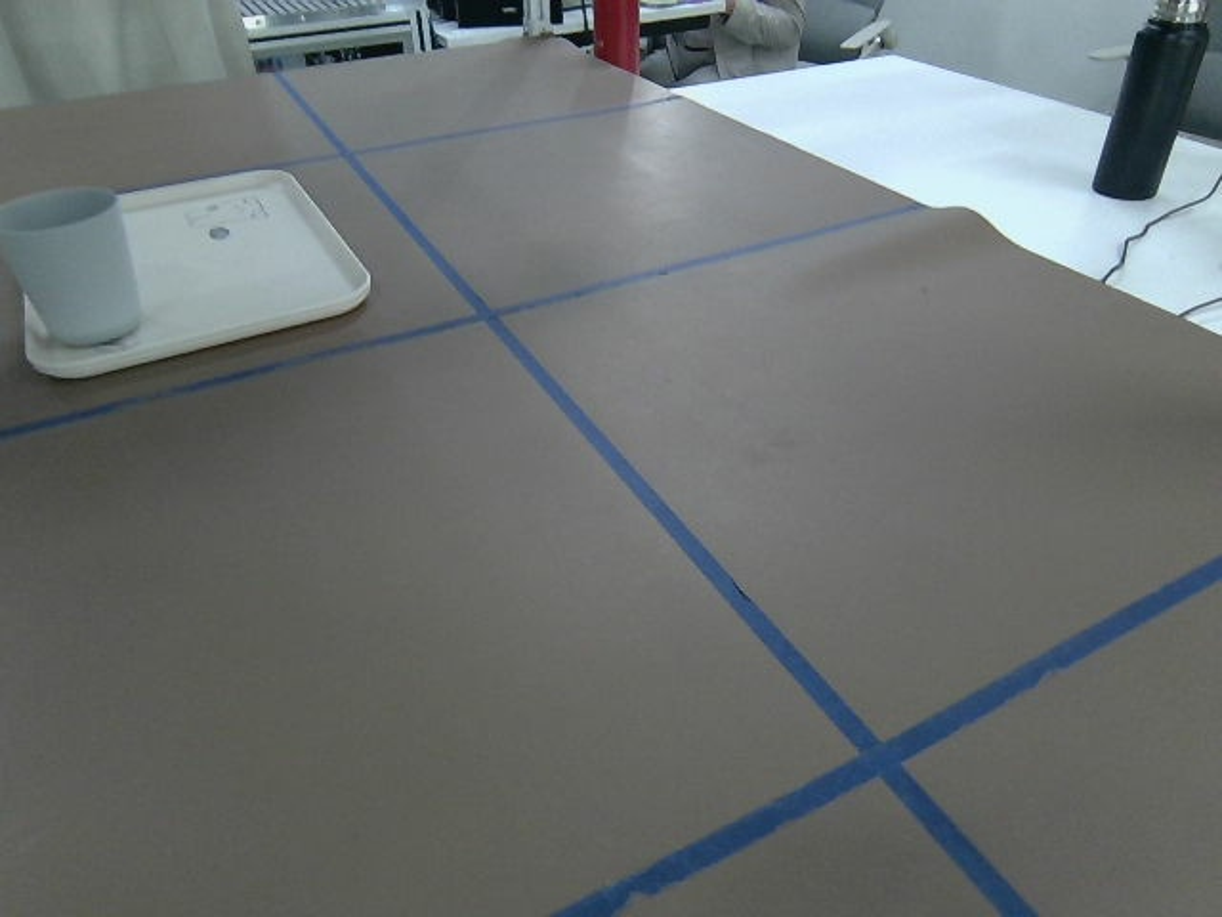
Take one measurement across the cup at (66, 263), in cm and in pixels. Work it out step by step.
Real span ≈ 10.1 cm
Opposite edges: (51, 192), (85, 345)
Span in pixels = √((85 - 51)² + (345 - 192)²) = 157 px
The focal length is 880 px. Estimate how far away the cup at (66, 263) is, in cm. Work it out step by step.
Distance from the camera = focal length · real span / span in pixels = 880 · 10.1 / 157 = 56.6 cm
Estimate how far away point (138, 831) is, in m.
0.30
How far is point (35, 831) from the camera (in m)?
0.31
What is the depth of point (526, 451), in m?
0.48
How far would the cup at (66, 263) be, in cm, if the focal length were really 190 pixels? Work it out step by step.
Distance from the camera = focal length · real span / span in pixels = 190 · 10.1 / 157 = 12.2 cm
